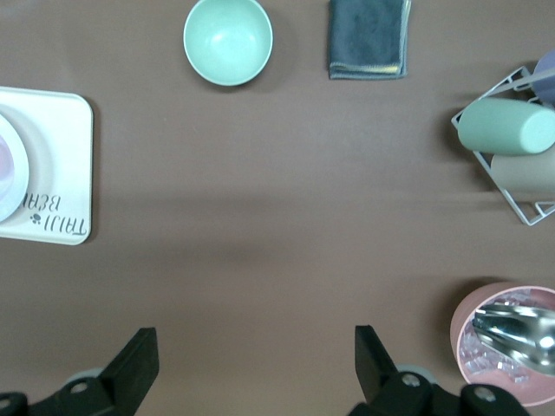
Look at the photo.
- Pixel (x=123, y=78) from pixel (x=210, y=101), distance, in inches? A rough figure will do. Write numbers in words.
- Six inches
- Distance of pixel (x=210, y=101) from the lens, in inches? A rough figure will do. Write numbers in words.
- Twenty-two inches
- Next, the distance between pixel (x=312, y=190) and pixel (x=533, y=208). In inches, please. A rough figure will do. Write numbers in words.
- Fifteen inches
